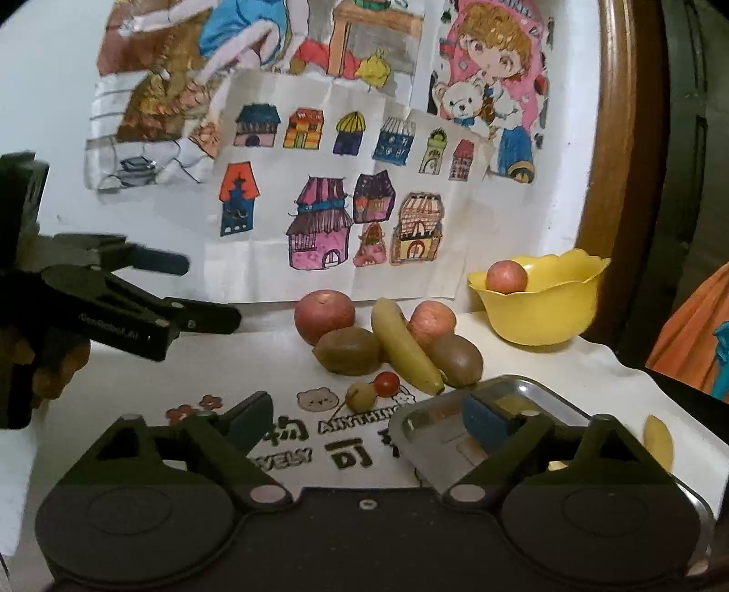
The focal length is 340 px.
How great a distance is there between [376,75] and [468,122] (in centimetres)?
15.6

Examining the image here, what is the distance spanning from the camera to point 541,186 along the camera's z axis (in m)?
0.529

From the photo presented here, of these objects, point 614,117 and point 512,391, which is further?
point 614,117

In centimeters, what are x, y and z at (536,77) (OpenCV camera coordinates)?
(28.1, -39.7, 41.7)

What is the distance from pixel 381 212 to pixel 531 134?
1.040 feet

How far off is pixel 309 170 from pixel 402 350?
0.217 metres

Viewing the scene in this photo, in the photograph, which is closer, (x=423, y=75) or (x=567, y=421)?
(x=567, y=421)

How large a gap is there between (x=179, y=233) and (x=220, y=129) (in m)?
0.117

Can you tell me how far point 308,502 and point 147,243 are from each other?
0.348 metres

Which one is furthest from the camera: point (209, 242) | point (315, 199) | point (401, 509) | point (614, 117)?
point (614, 117)

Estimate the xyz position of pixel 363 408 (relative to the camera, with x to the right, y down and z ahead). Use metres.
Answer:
(-0.004, 0.083, 0.294)

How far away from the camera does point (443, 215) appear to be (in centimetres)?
45.5

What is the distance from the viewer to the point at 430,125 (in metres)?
0.381

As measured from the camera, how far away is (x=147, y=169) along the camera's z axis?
26.7cm

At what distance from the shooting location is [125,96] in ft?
0.710

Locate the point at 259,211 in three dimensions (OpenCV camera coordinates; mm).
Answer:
(-118, -111, 344)

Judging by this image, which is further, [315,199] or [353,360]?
[315,199]

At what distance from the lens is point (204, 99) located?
0.857 feet

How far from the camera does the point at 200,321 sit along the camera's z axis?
0.584 feet

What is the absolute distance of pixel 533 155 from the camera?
486mm

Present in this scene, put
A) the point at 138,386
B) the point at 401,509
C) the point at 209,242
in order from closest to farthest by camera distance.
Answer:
the point at 401,509 < the point at 138,386 < the point at 209,242

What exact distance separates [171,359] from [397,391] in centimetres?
23.6

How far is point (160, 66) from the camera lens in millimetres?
219
